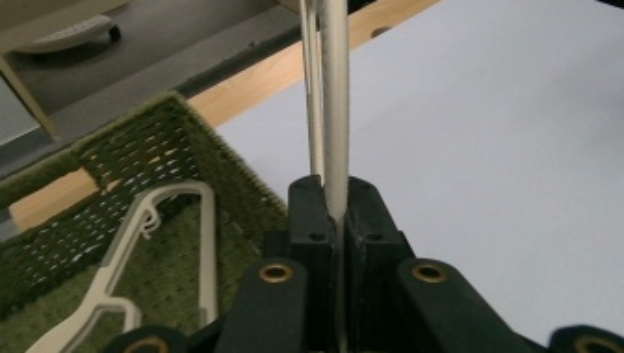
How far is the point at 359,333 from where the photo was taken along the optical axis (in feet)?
0.275

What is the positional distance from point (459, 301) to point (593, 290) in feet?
1.110

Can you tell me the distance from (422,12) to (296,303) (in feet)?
2.089

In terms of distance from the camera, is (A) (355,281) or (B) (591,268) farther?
(B) (591,268)

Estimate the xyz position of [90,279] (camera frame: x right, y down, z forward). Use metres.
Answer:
(-0.197, 0.091, 0.342)

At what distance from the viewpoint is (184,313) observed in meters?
0.323

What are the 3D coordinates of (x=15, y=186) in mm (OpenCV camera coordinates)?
(-213, 7, 276)

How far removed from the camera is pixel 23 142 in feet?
4.273

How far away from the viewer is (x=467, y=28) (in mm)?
582

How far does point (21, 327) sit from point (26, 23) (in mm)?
1204

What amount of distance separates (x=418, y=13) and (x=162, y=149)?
0.452 m

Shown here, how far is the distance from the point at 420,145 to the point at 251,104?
22.2 centimetres

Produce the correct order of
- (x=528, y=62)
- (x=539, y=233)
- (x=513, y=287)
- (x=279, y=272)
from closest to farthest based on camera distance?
1. (x=279, y=272)
2. (x=513, y=287)
3. (x=539, y=233)
4. (x=528, y=62)

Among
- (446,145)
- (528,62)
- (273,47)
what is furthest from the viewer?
(273,47)

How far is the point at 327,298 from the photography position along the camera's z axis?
8.1 cm

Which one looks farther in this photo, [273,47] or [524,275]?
[273,47]

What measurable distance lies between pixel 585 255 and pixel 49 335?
0.414 metres

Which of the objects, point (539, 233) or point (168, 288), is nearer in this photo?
point (168, 288)

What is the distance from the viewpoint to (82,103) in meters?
1.490

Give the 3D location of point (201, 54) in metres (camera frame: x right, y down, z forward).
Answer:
(-0.461, -0.506, 1.662)

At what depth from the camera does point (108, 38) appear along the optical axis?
1.788 m

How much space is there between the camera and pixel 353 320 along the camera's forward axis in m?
0.084

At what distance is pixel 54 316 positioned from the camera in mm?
323
